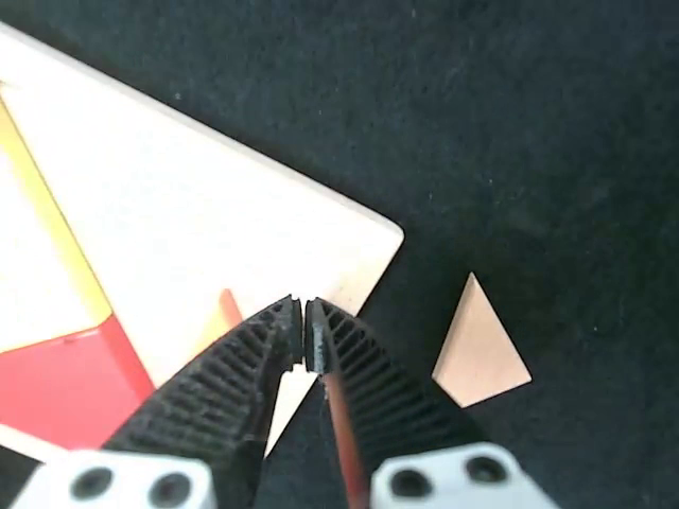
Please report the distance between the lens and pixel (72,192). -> 13.1cm
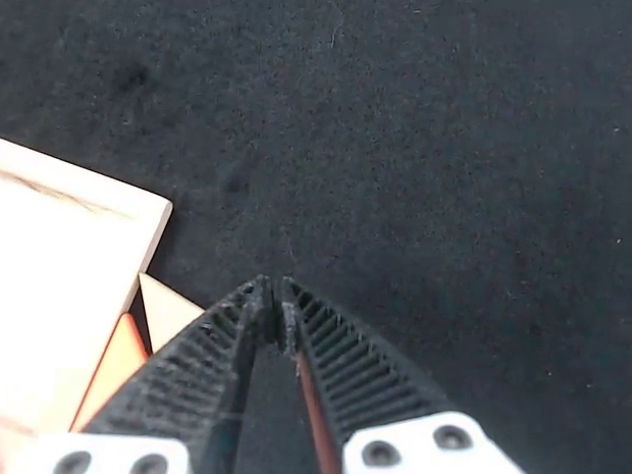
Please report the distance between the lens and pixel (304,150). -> 18.1cm
